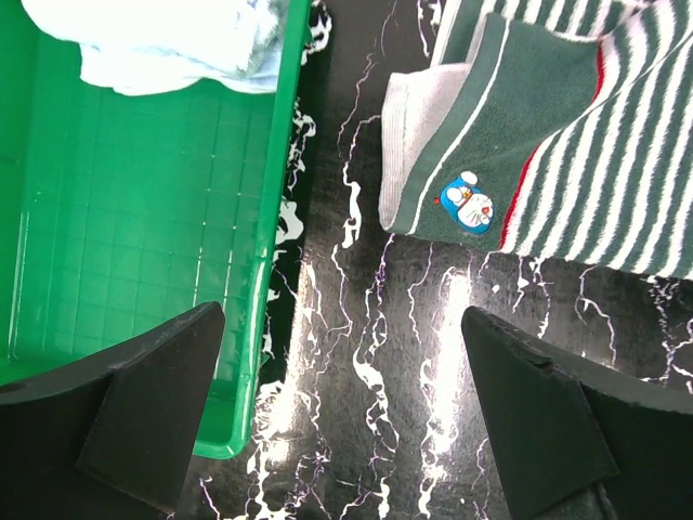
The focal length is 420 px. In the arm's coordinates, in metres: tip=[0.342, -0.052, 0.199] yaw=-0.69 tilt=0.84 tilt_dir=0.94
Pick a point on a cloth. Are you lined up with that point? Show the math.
Cloth: pixel (143, 48)
Spot straight below the gripper: (360, 282)
Error right in the image ≈ -0.155 m
Error up in the image ≈ 0.169 m
Image right, in the arm's axes = (cos(yaw), sin(yaw)) = (cos(-0.69), sin(-0.69)) = (0.771, -0.637)
Image up, in the arm's axes = (-sin(yaw), cos(yaw)) = (0.637, 0.771)
Move = error right × image right + error up × image up = -0.155 × (0.771, -0.637) + 0.169 × (0.637, 0.771) = (-0.012, 0.229) m
Target = tip + move = (0.342, -0.052) + (-0.012, 0.229) = (0.330, 0.177) m
Length of the move = √((-0.012)² + 0.229²) = 0.229 m
Lined up (within 0.02 m)? 0.229 ≥ 0.02, so no
